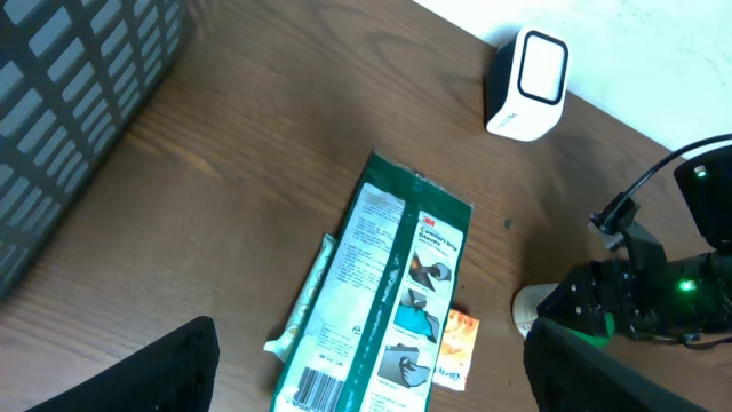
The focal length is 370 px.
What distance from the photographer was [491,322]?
43.5 cm

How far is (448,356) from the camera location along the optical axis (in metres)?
0.374

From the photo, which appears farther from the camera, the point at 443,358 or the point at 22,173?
the point at 443,358

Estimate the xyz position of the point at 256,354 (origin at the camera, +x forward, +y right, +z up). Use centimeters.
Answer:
(34.0, -10.3, -13.5)

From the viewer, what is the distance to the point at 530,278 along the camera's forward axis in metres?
0.472

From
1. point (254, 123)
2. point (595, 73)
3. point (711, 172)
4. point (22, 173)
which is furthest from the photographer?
point (595, 73)

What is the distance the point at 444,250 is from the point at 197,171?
26.8 cm

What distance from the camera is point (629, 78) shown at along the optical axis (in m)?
0.552

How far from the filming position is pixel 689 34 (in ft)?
1.553

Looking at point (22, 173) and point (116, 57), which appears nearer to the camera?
point (22, 173)

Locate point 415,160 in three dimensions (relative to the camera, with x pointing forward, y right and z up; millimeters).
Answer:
(457, 57, 56)

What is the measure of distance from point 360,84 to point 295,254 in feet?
0.737

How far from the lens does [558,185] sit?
0.532 metres

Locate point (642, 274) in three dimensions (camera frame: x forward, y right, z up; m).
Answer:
(0.327, 0.243, -0.060)

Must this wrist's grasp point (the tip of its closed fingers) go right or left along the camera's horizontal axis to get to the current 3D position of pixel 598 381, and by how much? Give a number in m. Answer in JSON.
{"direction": "right", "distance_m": 0.043}

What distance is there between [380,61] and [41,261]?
0.406 metres

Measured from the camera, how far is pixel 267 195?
14.99 inches

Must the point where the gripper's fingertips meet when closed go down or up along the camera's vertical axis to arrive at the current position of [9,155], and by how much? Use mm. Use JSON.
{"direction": "up", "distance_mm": 60}

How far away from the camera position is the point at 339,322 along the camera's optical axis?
333 mm

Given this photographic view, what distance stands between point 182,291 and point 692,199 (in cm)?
43.7

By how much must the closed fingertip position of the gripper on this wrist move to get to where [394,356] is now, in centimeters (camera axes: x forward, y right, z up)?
(24.2, 2.4, -10.2)

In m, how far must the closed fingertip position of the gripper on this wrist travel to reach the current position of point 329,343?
0.246

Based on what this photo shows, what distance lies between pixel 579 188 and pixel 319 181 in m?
0.392

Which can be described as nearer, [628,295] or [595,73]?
[628,295]

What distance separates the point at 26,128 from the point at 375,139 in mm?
317

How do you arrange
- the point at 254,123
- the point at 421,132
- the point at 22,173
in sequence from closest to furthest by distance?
the point at 22,173 → the point at 254,123 → the point at 421,132

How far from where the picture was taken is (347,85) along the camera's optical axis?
17.71 inches
